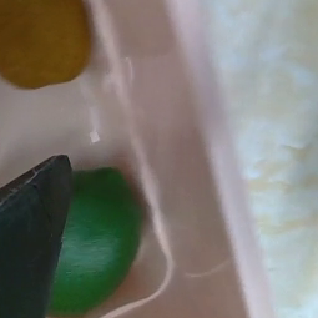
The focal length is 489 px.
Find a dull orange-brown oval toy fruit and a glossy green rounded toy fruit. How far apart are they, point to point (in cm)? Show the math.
Dull orange-brown oval toy fruit: pixel (27, 22), depth ≈ 24.8 cm
Glossy green rounded toy fruit: pixel (96, 237), depth ≈ 25.7 cm
Offset across the image ≈ 11.7 cm
Depth offset = 25.7 - 24.8 = 0.9 cm
Straight-line distance = √(offset across the image² + depth offset²) = √(11.7² + 0.9²) = 11.7 cm
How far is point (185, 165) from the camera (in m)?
0.222
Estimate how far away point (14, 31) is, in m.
0.248
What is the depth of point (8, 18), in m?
0.246
